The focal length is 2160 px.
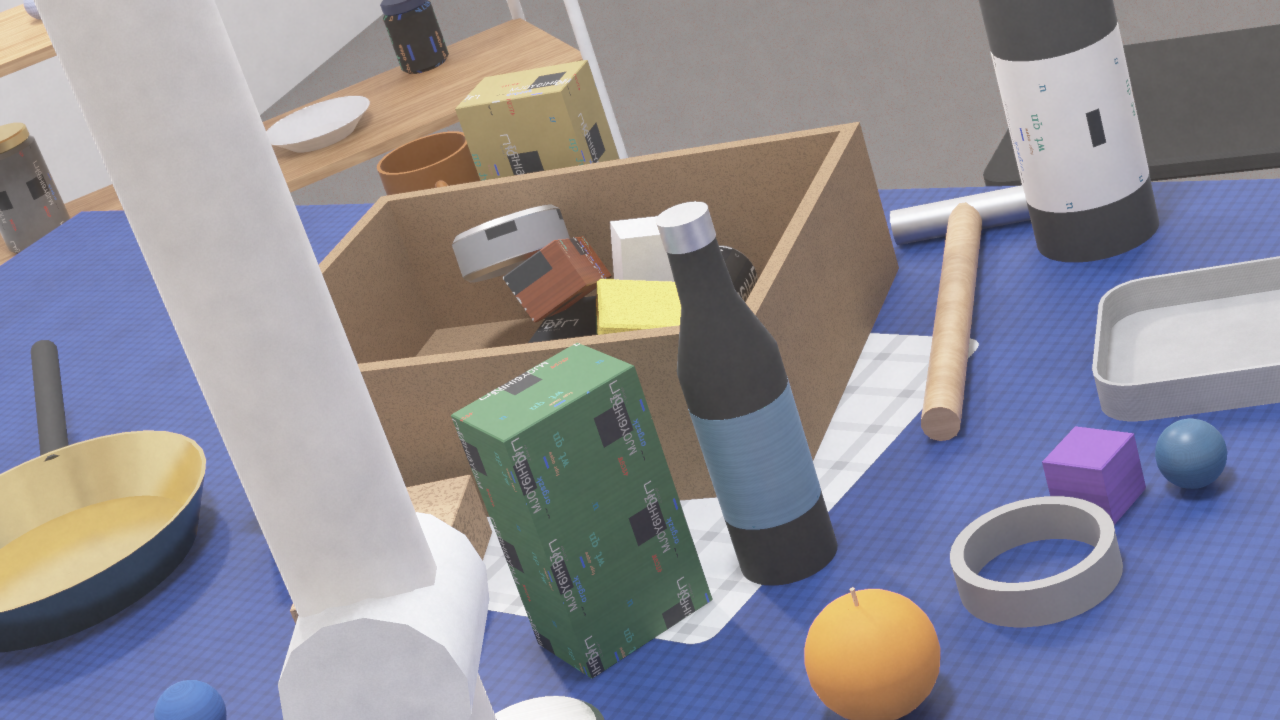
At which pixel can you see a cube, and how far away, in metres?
[1096, 469], 1.207 metres

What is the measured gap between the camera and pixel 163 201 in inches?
33.65

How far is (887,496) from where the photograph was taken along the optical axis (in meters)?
1.322

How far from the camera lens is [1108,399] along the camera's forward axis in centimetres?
131.9

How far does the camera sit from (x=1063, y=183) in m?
1.496

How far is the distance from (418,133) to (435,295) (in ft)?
3.133

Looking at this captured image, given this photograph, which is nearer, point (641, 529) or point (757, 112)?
point (641, 529)

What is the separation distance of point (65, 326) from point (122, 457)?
42.4cm

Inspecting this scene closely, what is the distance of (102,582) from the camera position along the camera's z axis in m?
1.453

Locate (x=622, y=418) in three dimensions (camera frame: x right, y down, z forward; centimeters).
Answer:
(-1.0, 3.3, 121.1)

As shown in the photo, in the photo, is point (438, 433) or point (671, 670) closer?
point (671, 670)

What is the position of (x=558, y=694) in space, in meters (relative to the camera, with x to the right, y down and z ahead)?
(-0.047, 0.192, 1.237)

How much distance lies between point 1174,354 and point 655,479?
362 millimetres

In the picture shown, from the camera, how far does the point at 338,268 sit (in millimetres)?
1622

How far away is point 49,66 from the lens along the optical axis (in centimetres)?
506.4

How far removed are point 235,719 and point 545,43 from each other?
1.619 meters

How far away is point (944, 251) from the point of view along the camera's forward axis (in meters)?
1.559

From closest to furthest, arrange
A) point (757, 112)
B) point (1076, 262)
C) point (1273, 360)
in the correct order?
point (1273, 360)
point (1076, 262)
point (757, 112)
